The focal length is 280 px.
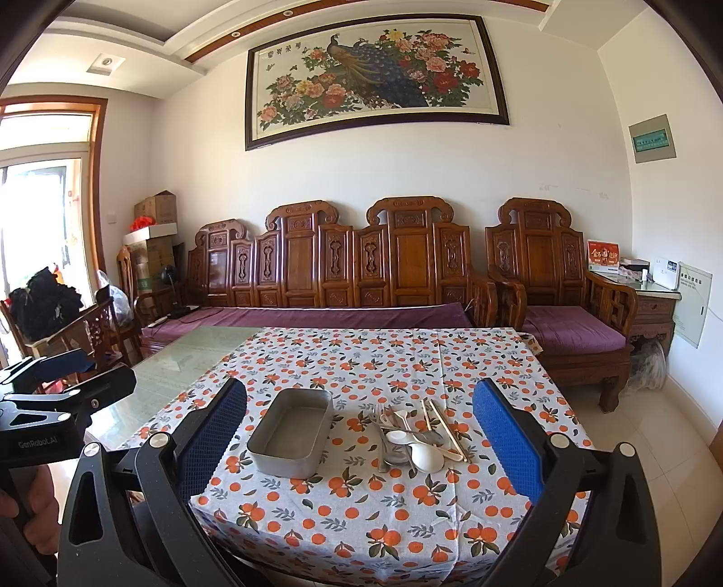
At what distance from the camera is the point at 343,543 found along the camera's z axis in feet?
0.913

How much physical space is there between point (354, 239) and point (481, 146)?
1.012 meters

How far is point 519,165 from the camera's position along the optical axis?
137.4 centimetres

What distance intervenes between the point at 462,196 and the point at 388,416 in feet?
4.705

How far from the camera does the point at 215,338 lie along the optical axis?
3.387 ft

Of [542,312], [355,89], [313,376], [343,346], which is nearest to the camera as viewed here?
[313,376]

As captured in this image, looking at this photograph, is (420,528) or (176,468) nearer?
(176,468)

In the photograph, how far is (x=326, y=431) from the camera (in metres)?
0.499

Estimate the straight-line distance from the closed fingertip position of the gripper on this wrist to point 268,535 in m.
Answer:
0.368

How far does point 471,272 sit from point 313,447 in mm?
1306

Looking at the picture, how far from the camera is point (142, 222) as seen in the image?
169.4 centimetres

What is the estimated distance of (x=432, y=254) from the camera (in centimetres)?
157.1

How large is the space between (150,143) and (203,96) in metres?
0.805

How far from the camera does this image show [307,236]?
5.709ft

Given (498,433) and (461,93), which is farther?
(461,93)

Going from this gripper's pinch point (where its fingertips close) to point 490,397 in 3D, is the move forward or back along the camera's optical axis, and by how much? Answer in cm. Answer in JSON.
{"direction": "back", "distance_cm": 3.2}

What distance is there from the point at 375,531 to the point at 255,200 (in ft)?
6.598

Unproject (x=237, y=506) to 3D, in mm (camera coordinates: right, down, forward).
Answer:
(-198, 326, 328)

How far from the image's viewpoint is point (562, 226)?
4.443ft

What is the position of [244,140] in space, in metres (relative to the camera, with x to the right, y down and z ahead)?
(-0.855, -1.222, 1.676)

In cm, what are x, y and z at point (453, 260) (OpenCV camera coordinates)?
(54.2, -26.0, 154.9)

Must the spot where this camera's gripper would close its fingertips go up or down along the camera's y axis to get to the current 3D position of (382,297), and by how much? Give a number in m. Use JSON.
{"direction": "up", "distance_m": 0.081}

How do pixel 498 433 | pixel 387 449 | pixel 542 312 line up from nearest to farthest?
pixel 498 433 → pixel 387 449 → pixel 542 312

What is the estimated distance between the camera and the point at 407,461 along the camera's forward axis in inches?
16.90

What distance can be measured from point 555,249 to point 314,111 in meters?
1.790

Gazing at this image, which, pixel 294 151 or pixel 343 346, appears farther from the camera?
pixel 294 151

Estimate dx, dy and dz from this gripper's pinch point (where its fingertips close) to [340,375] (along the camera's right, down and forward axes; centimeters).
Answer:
(-5.5, 15.5, 60.9)
